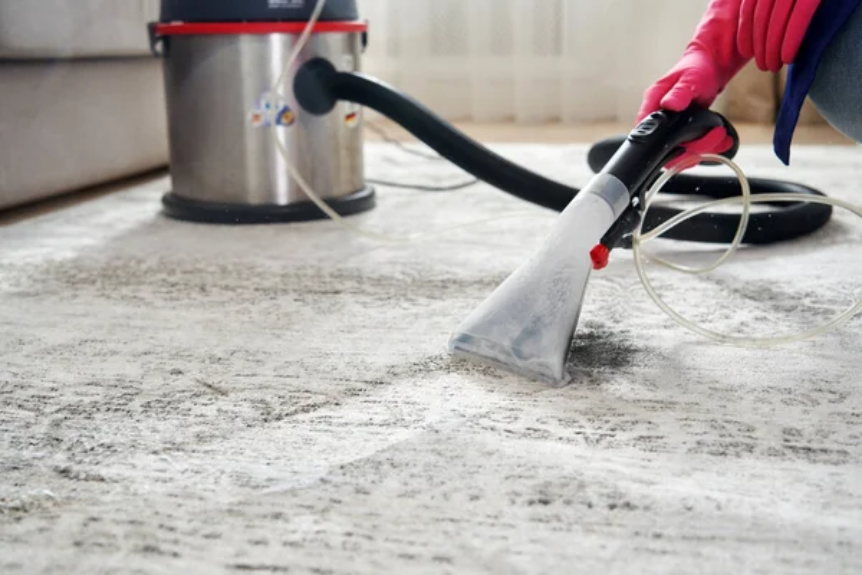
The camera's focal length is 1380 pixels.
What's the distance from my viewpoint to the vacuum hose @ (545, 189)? The estimated depth of the vacuum hose @ (545, 189) from the camera is 6.3 ft.
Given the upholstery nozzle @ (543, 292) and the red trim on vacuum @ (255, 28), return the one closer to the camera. Checking the upholstery nozzle @ (543, 292) against the red trim on vacuum @ (255, 28), the one with less depth is the upholstery nozzle.
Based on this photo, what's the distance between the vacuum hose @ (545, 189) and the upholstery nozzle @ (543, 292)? The distance separating the vacuum hose @ (545, 189) and the upholstery nozzle @ (543, 292) is roughly 1.5 ft.
